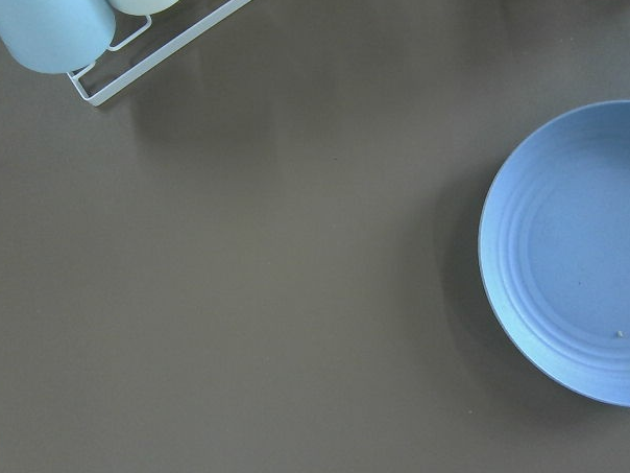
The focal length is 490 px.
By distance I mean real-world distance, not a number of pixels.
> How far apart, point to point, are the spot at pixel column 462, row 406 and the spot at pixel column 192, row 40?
14.6 inches
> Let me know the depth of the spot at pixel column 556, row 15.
15.5 inches
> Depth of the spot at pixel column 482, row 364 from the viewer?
14.6 inches
